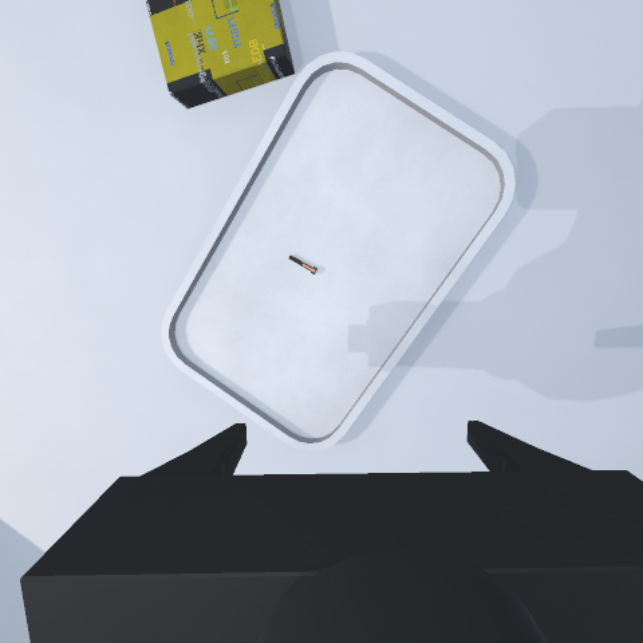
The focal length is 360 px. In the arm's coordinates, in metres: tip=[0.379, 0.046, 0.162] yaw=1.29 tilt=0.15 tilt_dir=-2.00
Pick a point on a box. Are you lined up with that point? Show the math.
Box: pixel (219, 46)
Spot straight below the gripper: (368, 362)
Gap right in the image ≈ -0.085 m
Gap up in the image ≈ 0.185 m
Image right, in the arm's axes = (cos(yaw), sin(yaw)) = (cos(1.29), sin(1.29)) = (0.277, 0.961)
Image up, in the arm's axes = (-sin(yaw), cos(yaw)) = (-0.961, 0.277)
Move = gap right × image right + gap up × image up = -0.085 × (0.277, 0.961) + 0.185 × (-0.961, 0.277) = (-0.201, -0.030) m
New position = tip + move = (0.379, 0.046) + (-0.201, -0.030) = (0.178, 0.016) m
Distance to move = √((-0.201)² + (-0.030)²) = 0.203 m
Lined up (within 0.02 m)? 0.203 ≥ 0.02, so no
